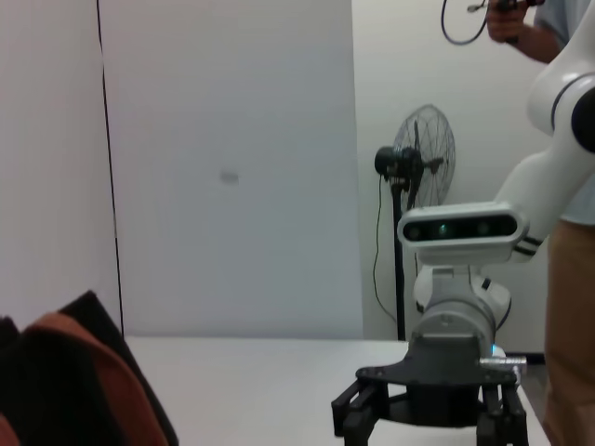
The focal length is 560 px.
Query: The black standing fan at 420,159 is how far from the camera? Tell me briefly.
Result: Looks like 238.6 cm.
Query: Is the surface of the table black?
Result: No, the table's surface is white.
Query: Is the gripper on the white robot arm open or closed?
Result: It looks open, with its black fingers spread apart.
Query: What depth does the camera see pixel 323,392 at? Tell me briefly.
Result: Roughly 69.4 cm.
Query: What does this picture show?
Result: A white robot arm with a camera and a black gripper is over a white table, with a standing fan against the wall behind it, a partly visible person at the right, and a dark object with a reddish-brown band at the lower left.
Query: Does the gap between the lens and pixel 274,294 exceed 41 cm? Write 1 for yes and 0 for no.
Result: 1
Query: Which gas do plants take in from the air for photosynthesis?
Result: Plants take in carbon dioxide.
